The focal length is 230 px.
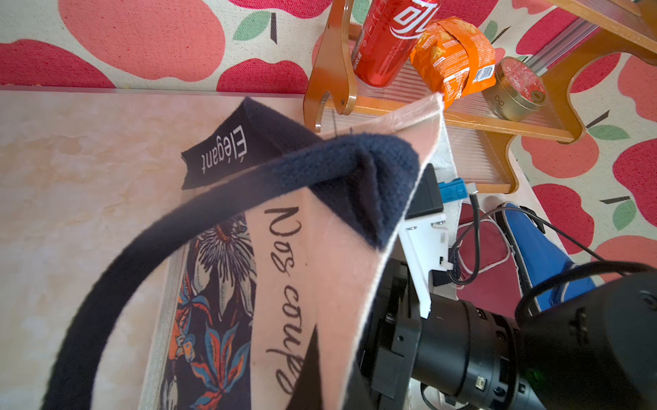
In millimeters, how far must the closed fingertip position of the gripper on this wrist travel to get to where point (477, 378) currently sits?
125

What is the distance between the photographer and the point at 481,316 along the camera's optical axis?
168mm

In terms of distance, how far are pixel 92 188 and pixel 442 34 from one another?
0.507m

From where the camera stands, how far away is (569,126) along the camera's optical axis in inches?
17.05

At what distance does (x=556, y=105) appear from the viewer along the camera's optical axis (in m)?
0.450

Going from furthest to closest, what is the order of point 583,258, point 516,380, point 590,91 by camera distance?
point 583,258 → point 590,91 → point 516,380

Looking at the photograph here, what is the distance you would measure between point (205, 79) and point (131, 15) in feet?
0.382

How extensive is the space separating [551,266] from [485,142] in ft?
0.952

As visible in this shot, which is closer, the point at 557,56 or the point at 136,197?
the point at 136,197

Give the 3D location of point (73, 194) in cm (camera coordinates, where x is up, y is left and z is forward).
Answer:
(0.8, 31.6, 28.9)

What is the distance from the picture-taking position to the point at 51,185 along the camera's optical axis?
0.285 meters

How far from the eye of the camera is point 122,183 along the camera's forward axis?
31.1 cm

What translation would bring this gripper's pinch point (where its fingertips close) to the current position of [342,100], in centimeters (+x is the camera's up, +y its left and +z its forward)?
(16.5, -2.1, 18.2)

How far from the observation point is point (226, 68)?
0.401 metres

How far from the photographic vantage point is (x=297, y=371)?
105mm

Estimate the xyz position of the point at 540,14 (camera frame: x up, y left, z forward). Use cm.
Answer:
(38.0, -47.0, 49.9)

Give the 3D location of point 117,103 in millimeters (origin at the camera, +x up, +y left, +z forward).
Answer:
(139, 313, 347)

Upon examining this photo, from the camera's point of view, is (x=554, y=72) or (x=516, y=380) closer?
(x=516, y=380)

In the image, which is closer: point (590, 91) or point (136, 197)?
point (136, 197)

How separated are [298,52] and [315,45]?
34 millimetres

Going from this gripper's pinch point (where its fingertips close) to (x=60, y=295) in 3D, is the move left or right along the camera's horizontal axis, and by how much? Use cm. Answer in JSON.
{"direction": "left", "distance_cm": 29.0}

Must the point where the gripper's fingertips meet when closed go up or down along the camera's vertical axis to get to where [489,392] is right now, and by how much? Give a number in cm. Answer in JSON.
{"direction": "down", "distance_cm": 6.3}

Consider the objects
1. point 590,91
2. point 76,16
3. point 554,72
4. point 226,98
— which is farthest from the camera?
point 590,91

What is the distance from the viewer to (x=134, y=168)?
0.322m

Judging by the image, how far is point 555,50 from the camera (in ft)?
1.874

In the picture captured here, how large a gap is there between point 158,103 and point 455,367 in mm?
480

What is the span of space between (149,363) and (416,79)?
0.477m
